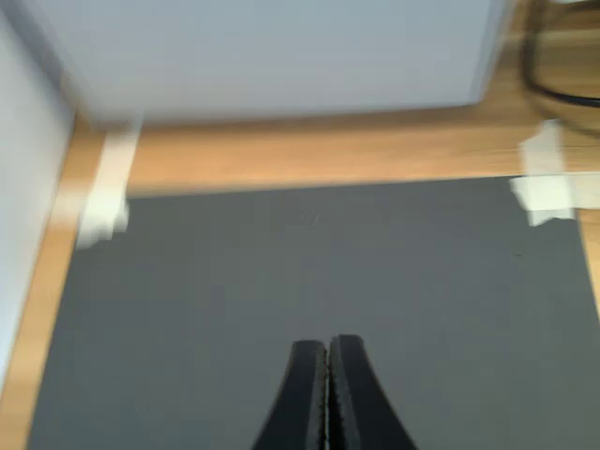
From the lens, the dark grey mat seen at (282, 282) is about 43 centimeters away.
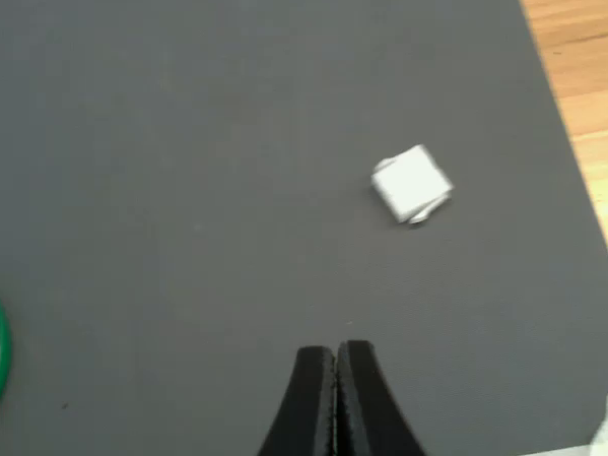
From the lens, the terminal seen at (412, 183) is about 26 centimeters away.
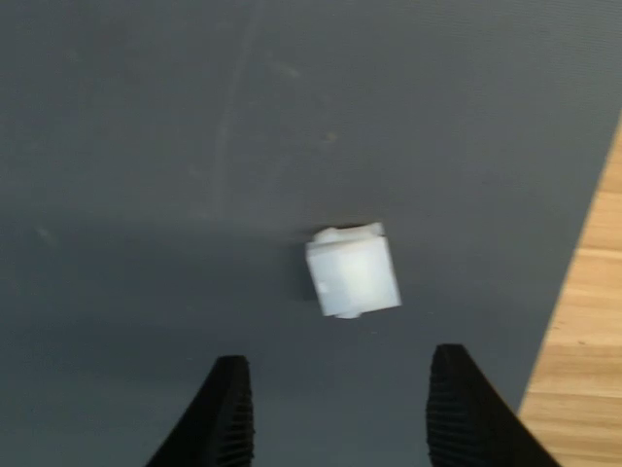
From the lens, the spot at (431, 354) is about 21 centimeters away.
